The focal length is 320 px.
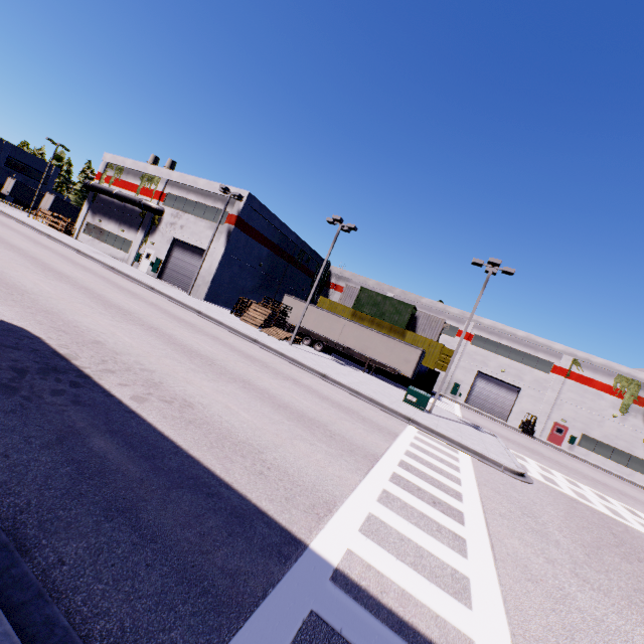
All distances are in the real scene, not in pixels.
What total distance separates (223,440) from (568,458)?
119 ft

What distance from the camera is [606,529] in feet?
39.0

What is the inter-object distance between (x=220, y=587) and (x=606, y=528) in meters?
15.3

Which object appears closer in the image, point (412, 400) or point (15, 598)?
point (15, 598)

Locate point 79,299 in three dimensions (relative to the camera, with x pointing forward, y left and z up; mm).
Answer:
(12703, 9547, 893)

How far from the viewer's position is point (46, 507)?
3.49 meters

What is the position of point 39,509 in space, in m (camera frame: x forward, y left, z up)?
(3.44, 3.01, -2.00)

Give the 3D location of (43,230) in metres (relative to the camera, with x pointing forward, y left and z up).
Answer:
(31.11, 26.88, 8.80)

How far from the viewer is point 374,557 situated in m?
4.94

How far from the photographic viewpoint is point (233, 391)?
9633 millimetres

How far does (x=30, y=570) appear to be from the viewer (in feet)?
9.20

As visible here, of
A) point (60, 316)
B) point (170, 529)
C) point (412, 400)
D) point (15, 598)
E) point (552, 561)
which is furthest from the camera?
point (412, 400)

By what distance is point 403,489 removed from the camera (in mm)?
7840

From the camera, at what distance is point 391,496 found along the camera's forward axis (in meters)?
7.22

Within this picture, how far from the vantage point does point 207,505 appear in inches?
179

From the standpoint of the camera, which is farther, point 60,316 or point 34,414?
point 60,316

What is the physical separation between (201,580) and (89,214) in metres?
46.9

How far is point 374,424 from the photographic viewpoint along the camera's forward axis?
506 inches

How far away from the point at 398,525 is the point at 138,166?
141 ft

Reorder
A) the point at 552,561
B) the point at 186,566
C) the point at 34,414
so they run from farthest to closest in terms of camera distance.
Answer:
1. the point at 552,561
2. the point at 34,414
3. the point at 186,566

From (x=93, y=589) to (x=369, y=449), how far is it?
7.76 m

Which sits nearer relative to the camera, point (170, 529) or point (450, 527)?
point (170, 529)

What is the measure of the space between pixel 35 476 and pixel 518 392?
146 ft
